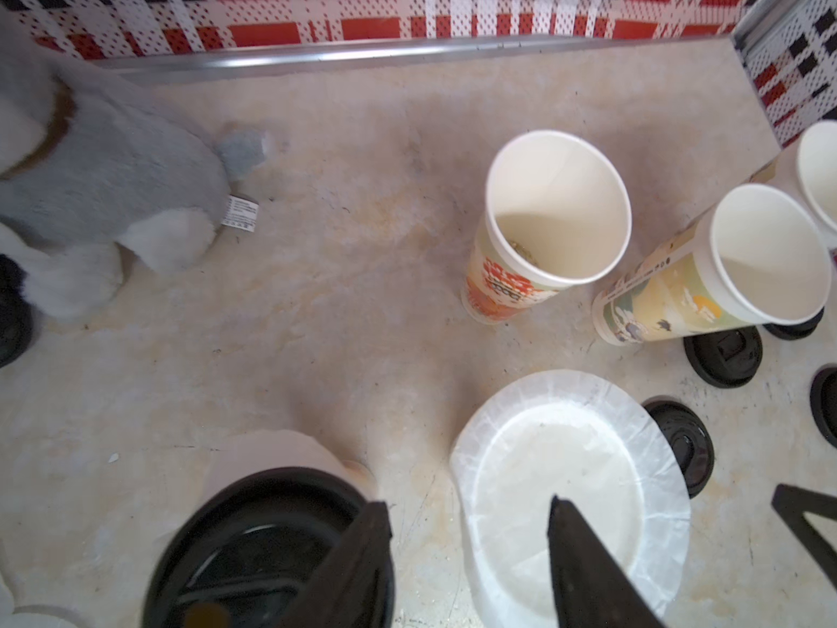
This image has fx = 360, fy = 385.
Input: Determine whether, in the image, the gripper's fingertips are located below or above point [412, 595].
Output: The gripper's fingertips appear above point [412, 595] in the image.
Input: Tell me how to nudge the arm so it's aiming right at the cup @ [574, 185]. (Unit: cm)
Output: Shift 7.1 cm to the right and 5.1 cm up.
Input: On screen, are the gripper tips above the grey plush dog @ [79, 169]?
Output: No.
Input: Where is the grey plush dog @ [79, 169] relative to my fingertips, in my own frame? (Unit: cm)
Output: The move is 23.5 cm to the left, 6.3 cm up and 17.1 cm forward.
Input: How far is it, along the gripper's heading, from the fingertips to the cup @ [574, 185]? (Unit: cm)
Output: 18.8 cm in the pointing direction.
